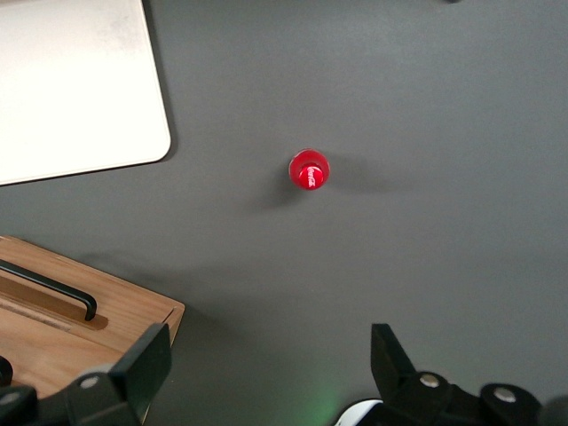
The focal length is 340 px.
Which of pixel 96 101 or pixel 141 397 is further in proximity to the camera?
pixel 96 101

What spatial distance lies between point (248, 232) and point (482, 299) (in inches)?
16.81

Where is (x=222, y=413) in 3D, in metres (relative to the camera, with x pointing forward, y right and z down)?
(0.661, -0.128, 0.389)

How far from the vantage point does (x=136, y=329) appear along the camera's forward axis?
1.653 ft

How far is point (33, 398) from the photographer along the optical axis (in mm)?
92

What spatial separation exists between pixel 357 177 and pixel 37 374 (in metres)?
0.494

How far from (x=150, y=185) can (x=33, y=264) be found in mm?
224

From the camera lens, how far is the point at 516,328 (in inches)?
23.88

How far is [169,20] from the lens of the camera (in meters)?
0.520

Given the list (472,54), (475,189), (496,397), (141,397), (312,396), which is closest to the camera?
(496,397)

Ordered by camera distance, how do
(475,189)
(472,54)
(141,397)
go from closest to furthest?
(141,397) < (472,54) < (475,189)

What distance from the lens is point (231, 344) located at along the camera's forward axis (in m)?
0.630

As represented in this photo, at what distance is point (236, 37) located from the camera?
522 millimetres

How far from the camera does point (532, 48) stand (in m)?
0.512

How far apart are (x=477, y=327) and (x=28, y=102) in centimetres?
85.5

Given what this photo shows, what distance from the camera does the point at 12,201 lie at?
1.922 ft

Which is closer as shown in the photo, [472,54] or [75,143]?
[472,54]

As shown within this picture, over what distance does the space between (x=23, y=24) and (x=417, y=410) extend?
712 millimetres

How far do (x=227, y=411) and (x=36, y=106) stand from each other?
0.639 meters

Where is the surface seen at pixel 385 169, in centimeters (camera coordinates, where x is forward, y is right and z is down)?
(55.6, 15.9, -7.2)

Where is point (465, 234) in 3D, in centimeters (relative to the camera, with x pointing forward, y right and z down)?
(57.4, 29.9, 3.6)

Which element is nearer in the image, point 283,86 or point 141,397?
point 141,397

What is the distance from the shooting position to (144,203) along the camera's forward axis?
1.904 feet
